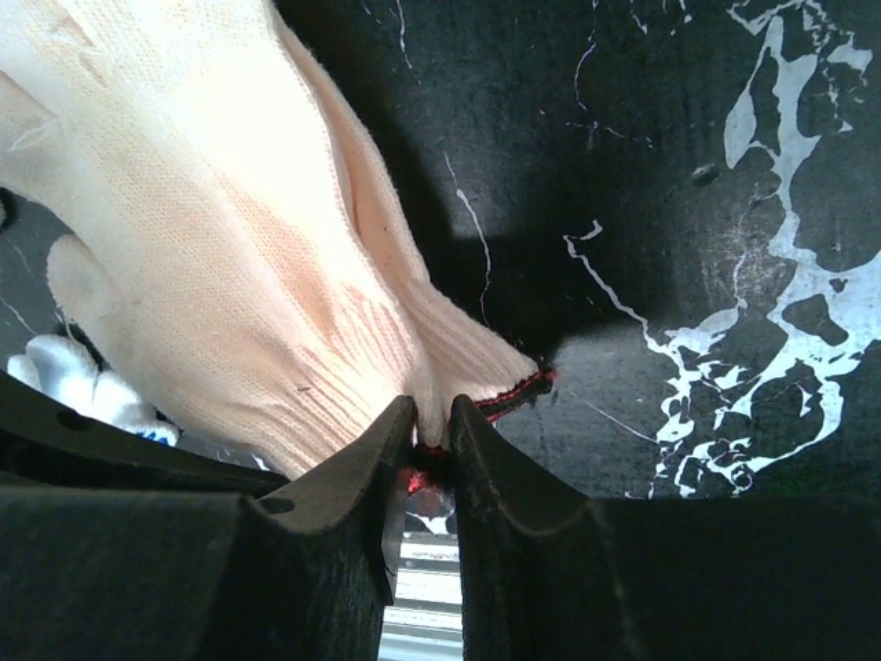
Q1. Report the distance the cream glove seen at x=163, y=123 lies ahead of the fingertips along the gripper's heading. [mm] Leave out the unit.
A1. 63

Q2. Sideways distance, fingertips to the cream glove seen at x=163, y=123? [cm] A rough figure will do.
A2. left 8

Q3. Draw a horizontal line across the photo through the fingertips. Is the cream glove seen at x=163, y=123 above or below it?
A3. above

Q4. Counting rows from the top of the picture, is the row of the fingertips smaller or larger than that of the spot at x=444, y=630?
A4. smaller

